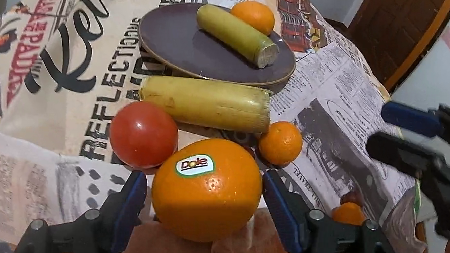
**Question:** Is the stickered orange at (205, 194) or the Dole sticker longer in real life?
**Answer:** stickered orange

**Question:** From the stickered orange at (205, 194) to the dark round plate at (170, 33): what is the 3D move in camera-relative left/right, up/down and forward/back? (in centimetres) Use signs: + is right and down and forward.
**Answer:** (-4.3, -14.2, +14.0)

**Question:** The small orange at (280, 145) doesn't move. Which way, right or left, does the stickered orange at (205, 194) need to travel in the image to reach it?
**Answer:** right

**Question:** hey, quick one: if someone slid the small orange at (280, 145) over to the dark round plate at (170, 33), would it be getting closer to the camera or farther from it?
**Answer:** farther

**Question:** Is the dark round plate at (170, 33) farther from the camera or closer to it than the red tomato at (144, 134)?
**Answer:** farther

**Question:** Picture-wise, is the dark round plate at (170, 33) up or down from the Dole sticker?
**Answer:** up

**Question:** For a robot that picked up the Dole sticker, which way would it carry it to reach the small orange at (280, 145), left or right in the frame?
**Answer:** right

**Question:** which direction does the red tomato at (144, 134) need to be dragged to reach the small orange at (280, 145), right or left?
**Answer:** right

